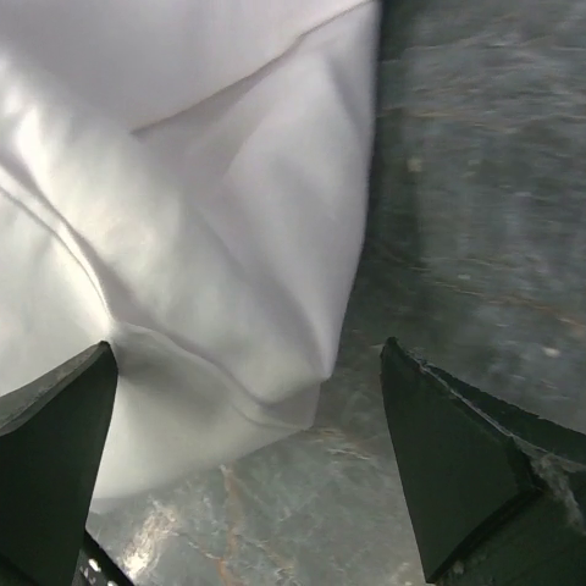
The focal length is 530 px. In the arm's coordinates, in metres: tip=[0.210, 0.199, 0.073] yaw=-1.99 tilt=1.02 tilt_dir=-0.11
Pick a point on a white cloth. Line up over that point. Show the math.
White cloth: pixel (48, 176)
Spot straight below the gripper: (246, 354)
Error right in the image: about -0.036 m
Error up in the image: about 0.046 m
Image right, in the arm's axes = (cos(yaw), sin(yaw)) = (cos(-1.99), sin(-1.99)) = (-0.407, -0.913)
Image up, in the arm's axes = (-sin(yaw), cos(yaw)) = (0.913, -0.407)
Move = error right * image right + error up * image up = -0.036 * (-0.407, -0.913) + 0.046 * (0.913, -0.407) = (0.057, 0.014) m
Target = tip + move = (0.210, 0.199) + (0.057, 0.014) = (0.267, 0.213) m
Distance to move = sqrt(0.057^2 + 0.014^2) = 0.059 m
Lined up to begin with (within 0.02 m)? 0.059 >= 0.02, so no
